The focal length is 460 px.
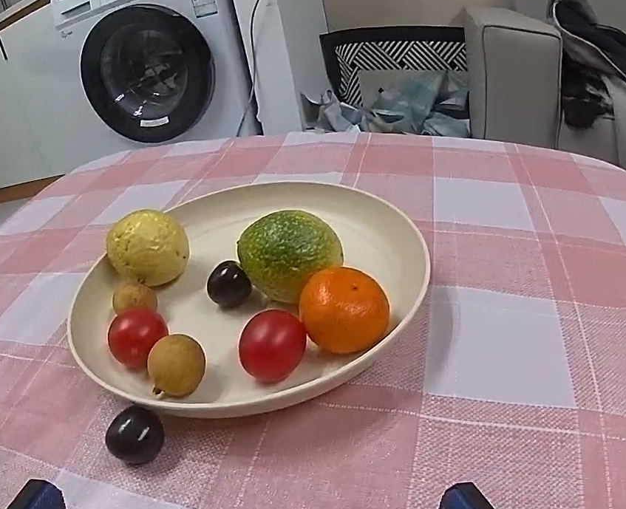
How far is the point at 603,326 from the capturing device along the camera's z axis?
208mm

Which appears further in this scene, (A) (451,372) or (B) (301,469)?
(A) (451,372)

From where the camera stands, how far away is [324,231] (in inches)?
8.71

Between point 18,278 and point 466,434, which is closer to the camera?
point 466,434

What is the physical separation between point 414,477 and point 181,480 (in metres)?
0.093

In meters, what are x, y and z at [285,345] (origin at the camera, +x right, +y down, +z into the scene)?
(-0.011, 0.038, 0.186)

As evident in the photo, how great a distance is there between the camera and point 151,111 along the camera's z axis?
4.470ft

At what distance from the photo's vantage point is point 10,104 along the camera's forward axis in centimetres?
154.0

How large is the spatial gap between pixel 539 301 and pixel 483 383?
7.2 centimetres

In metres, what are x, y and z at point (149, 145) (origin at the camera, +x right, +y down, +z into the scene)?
(-0.548, -0.403, 1.485)

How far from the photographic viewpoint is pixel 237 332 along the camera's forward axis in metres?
0.228

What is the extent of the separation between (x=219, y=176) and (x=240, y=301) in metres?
0.215

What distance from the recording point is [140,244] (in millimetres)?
243

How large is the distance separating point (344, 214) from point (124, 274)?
0.143m

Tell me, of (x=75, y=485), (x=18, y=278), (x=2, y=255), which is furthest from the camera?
(x=2, y=255)

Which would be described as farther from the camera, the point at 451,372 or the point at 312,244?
the point at 312,244

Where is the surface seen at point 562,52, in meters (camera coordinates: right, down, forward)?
(0.579, -0.499, 0.863)

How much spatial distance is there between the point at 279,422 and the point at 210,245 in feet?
0.497

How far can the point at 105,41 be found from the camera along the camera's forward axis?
4.014 feet

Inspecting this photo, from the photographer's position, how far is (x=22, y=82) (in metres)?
1.470

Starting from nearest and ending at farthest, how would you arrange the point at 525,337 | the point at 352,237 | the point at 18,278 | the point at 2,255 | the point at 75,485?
the point at 75,485 < the point at 525,337 < the point at 352,237 < the point at 18,278 < the point at 2,255

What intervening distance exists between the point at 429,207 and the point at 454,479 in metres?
0.209

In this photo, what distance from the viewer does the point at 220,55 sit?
1225mm
